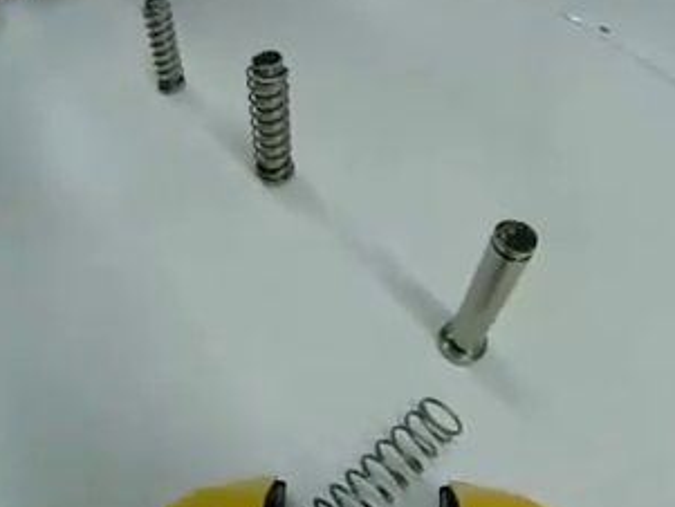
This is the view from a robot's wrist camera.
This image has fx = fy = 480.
Q1. Which one's nearer, the bare pin near [485, 290] or point [673, 355]?
A1. Looks like the bare pin near [485, 290].

Q2. Does point [88, 380] sit beyond the 20 cm mark from the camera? Answer yes or no.
A2. No

Q3. Depth-wise, how much farther is point [364, 126] than point [41, 483]? Roughly is fine.
A3. It's 11 cm deeper.

Q4. Estimate how far the bare pin near [485, 290] lies from point [41, 483] in the physical scene. Roughly is fine.
A4. ~15 cm

Q5. Compute the depth of point [644, 277] in camera coordinates. Roughly is fine.
A5. 18 cm.

Q6. Let me check the distance from point [312, 321] to point [88, 380]. Roughly is fine.
A6. About 8 cm apart.

Q7. Determine whether point [321, 429] or point [312, 321] is closer to the camera.
A7. Should be point [321, 429].

